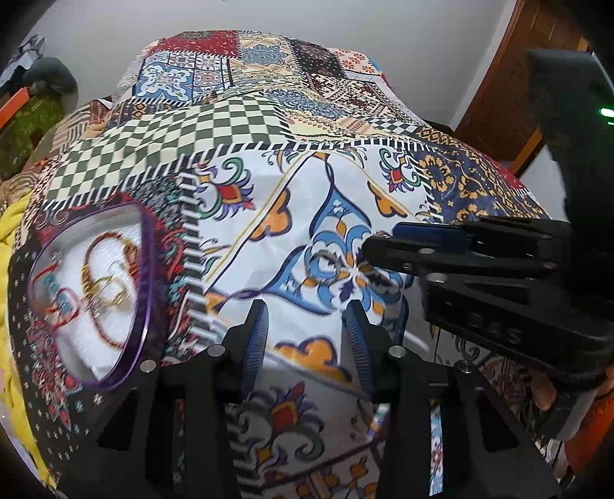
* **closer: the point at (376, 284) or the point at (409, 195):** The point at (376, 284).
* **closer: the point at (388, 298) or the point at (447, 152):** The point at (388, 298).
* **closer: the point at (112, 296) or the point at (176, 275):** The point at (112, 296).
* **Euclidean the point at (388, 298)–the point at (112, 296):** 160 millimeters.
